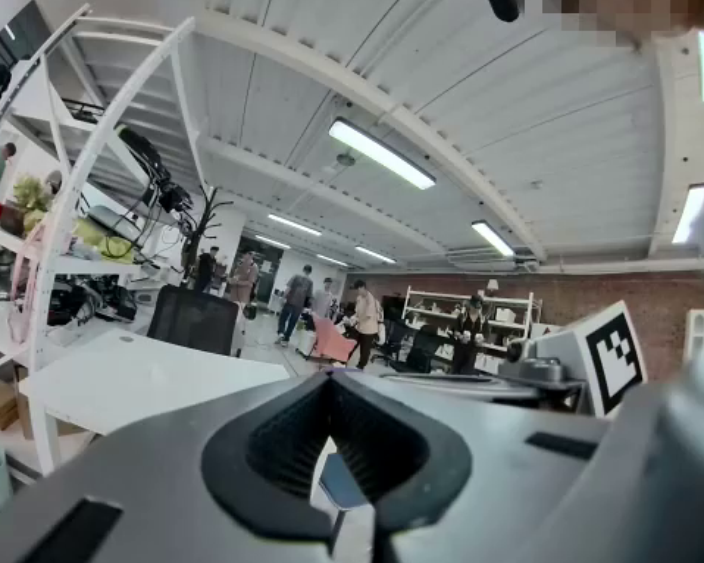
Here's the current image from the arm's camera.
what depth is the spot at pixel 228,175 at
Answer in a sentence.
The spot at pixel 228,175 sits about 352 centimetres away.
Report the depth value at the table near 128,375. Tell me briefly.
45 centimetres or so.
